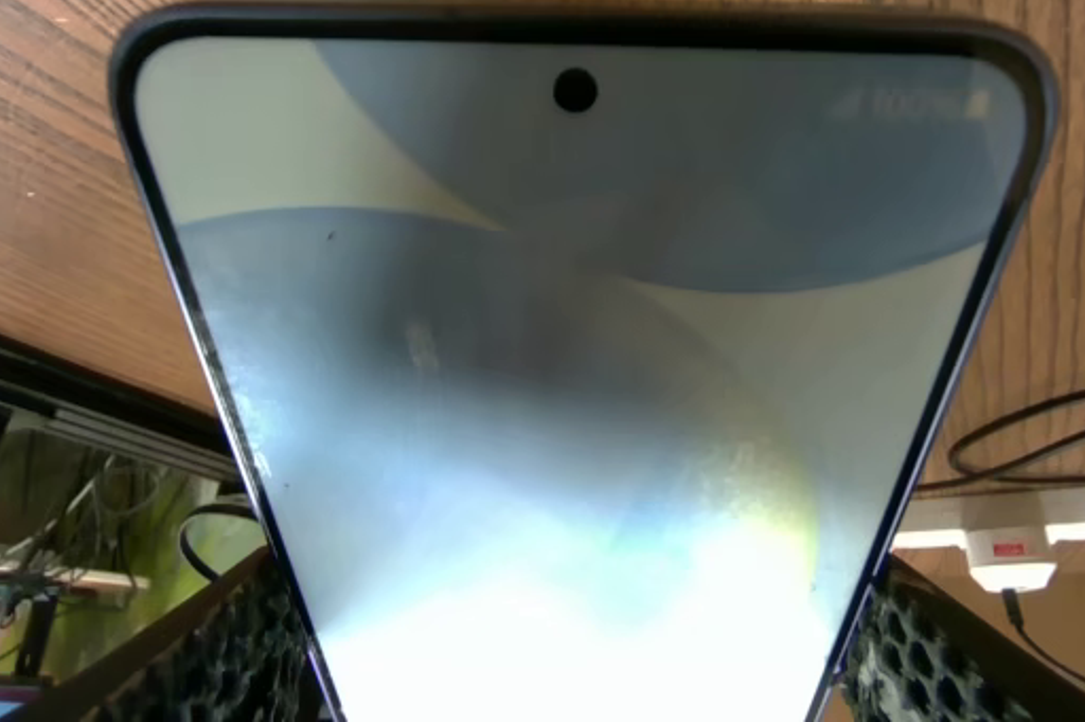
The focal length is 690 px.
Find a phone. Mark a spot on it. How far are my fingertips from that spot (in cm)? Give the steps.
Where the fingertips would meet: at (581, 586), depth: about 9.5 cm
Phone: at (583, 248), depth: about 6.3 cm
Forward = object depth - fingertip depth = 6.3 - 9.5 = -3.2 cm
Right of the fingertips: about 0.1 cm
Down from the fingertips: about -4.2 cm
Distance = sqrt(forward^2 + right^2 + down^2) = sqrt((-3.2)^2 + 0.1^2 + (-4.2)^2) = 5.3 cm
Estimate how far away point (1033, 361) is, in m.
0.29
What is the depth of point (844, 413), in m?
0.07
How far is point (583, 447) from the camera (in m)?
0.08
